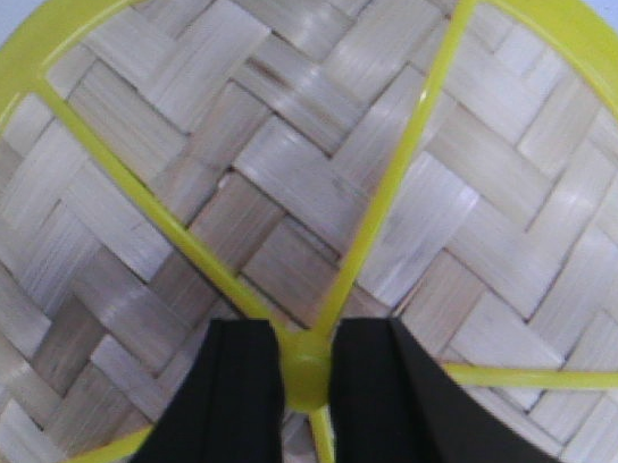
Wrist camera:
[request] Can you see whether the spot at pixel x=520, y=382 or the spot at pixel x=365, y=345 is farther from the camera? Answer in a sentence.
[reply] Comparing the spot at pixel x=365, y=345 and the spot at pixel x=520, y=382, the more distant object is the spot at pixel x=520, y=382.
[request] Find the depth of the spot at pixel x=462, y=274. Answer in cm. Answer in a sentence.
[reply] Seen from the camera, the spot at pixel x=462, y=274 lies at a depth of 13.8cm.
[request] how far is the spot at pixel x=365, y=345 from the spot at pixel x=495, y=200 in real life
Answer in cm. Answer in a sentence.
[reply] The spot at pixel x=365, y=345 lies at a distance from the spot at pixel x=495, y=200 of about 5.6cm.
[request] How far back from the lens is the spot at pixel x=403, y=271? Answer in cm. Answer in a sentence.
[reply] Looking through the camera, the spot at pixel x=403, y=271 is about 13.6cm away.
